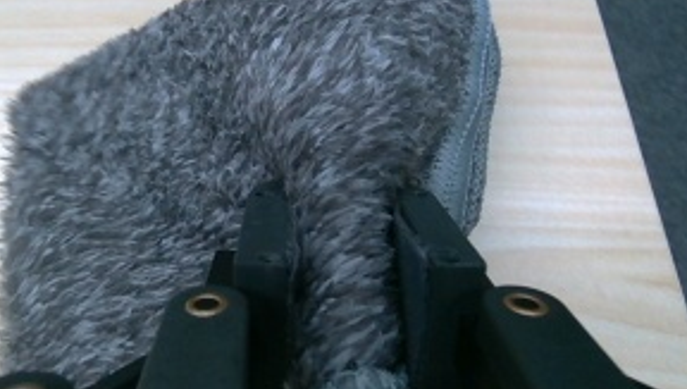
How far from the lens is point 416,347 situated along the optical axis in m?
0.076

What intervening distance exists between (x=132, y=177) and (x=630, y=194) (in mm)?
143

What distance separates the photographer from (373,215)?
88mm

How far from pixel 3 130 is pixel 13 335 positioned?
3.68 inches

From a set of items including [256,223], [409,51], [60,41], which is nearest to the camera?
[256,223]

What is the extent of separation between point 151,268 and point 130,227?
0.014 m

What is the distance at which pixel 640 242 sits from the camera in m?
0.157

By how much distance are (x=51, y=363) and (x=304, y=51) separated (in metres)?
0.080

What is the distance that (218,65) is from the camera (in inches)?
4.87

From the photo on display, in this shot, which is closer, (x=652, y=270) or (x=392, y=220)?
(x=392, y=220)

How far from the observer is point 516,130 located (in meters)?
0.174

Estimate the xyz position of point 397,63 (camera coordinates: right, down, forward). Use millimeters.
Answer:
(10, -25, 100)

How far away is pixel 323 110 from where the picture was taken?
96 mm

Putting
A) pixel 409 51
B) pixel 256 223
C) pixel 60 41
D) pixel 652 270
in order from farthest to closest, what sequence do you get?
pixel 60 41 → pixel 652 270 → pixel 409 51 → pixel 256 223

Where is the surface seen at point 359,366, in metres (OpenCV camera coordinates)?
(0.002, 0.025, 0.077)

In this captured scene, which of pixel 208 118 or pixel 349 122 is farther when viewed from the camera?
pixel 208 118

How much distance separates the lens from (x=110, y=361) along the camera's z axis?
0.093 metres

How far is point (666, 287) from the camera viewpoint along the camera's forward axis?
15.0cm

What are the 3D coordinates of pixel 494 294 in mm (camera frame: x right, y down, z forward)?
(20, 14, 73)

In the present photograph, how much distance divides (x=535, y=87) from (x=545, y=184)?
0.038 m

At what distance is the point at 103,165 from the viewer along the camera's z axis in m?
0.126

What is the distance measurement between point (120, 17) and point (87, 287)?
130 millimetres

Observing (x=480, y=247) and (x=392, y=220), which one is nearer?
(x=392, y=220)
